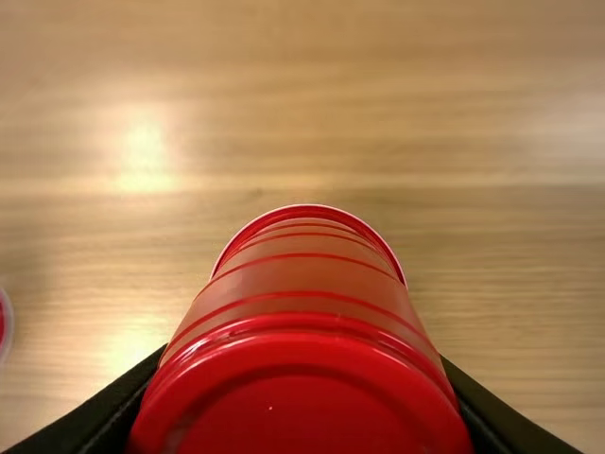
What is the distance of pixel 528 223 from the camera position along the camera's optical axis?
0.848 feet

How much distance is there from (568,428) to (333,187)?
0.739 ft

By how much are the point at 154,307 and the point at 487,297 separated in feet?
0.77

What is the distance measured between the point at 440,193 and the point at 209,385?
0.24 meters

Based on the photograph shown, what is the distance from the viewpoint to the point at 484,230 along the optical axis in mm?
259

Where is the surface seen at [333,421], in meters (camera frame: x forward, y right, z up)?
(0.063, 0.006, -0.034)

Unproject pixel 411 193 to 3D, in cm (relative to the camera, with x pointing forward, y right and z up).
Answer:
(26.5, 8.3, 2.5)

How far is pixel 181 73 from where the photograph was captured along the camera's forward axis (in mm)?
283

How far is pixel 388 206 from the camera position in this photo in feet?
0.87

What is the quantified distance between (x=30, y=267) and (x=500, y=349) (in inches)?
13.48

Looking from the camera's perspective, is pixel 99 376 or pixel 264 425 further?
pixel 99 376

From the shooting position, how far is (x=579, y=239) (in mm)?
256

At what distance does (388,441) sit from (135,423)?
0.151 feet

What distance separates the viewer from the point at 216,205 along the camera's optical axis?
270mm

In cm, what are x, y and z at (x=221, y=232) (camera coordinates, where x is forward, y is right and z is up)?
(26.7, -5.4, -0.3)

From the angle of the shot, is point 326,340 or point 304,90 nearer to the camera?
point 326,340

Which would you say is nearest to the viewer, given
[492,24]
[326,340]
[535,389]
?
[326,340]

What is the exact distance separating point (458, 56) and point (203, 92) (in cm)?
19.6

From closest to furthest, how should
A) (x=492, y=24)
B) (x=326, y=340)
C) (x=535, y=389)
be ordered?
(x=326, y=340)
(x=535, y=389)
(x=492, y=24)

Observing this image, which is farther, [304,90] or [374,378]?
[304,90]

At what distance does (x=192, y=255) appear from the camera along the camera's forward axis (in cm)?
26.6

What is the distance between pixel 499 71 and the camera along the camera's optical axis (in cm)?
27.3

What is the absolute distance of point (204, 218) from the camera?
269mm
